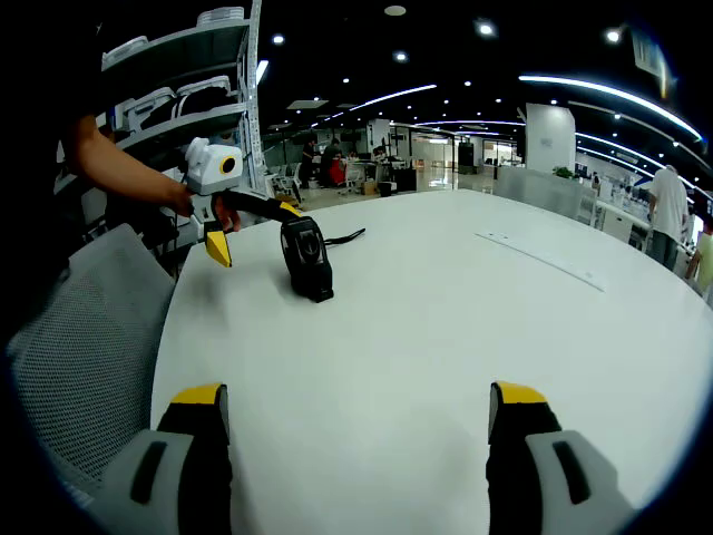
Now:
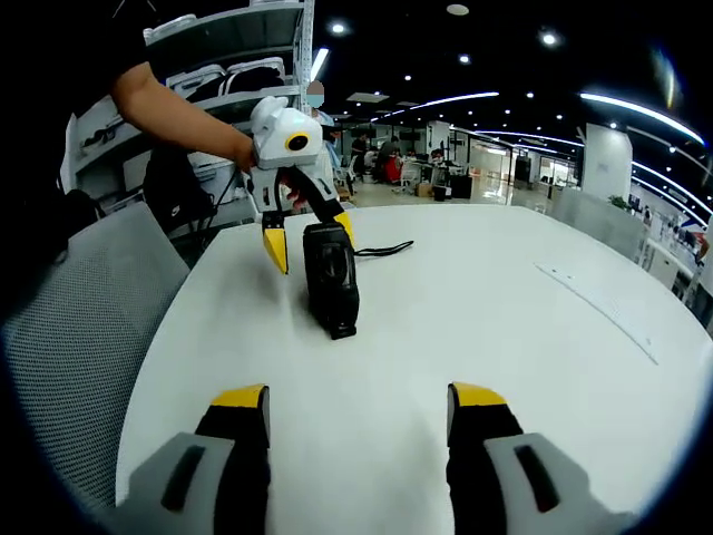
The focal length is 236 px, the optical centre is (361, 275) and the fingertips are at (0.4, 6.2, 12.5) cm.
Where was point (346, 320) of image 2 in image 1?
[324, 286]
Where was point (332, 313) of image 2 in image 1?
[312, 285]
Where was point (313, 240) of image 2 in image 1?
[292, 230]
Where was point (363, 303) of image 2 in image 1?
[335, 276]
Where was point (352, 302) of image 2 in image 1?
[326, 273]
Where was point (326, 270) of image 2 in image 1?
[306, 249]
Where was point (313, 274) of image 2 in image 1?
[292, 258]
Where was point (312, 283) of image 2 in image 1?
[291, 266]
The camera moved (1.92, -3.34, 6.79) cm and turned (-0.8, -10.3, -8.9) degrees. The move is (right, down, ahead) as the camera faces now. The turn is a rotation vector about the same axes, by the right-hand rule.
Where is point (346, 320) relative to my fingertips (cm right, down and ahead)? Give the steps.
Same point in image 1: (324, 286)
Lens distortion: small
With the camera's turn undone = (324, 286) rotated by (0.8, 10.3, 8.9) degrees = (366, 280)
Shift in y = 280 - 320 = -40 px
Pixels from centre = 280 - 275 = 5 px
Depth = (focal length · move down - pixels from centre · move ahead) / shift = (236 · (-3.34) - 5 · 6.79) / (-40) = (-788.24 - 33.95) / (-40) = -822.19 / (-40) = 20.6 cm
Right of the camera = (x - centre x) · depth / focal length = (346 - 361) · 20.6 / 236 = -1.3 cm
Down from the camera = (y - centre y) · depth / focal length = (320 - 275) · 20.6 / 236 = 3.9 cm
Offset = (right, down, depth) - fingertips = (-1.3, 3.9, 20.6) - (0.4, 6.2, 12.5) = (-1.7, -2.3, 8.1) cm
Between the fingers? no
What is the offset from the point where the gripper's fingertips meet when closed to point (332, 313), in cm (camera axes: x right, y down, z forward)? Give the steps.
Same point in image 1: (312, 285)
Lens distortion: small
With the camera's turn undone = (312, 285) rotated by (0.8, 10.3, 8.9) degrees = (354, 277)
Shift in y = 277 - 313 = -36 px
Pixels from centre = 277 - 275 = 2 px
Depth = (focal length · move down - pixels from centre · move ahead) / shift = (236 · (-3.34) - 2 · 6.79) / (-36) = (-788.24 - 13.58) / (-36) = -801.82 / (-36) = 22.3 cm
Right of the camera = (x - centre x) · depth / focal length = (332 - 361) · 22.3 / 236 = -2.7 cm
Down from the camera = (y - centre y) · depth / focal length = (313 - 275) · 22.3 / 236 = 3.6 cm
Offset = (right, down, depth) - fingertips = (-2.7, 3.6, 22.3) - (0.4, 6.2, 12.5) = (-3.1, -2.6, 9.8) cm
Between the fingers? no
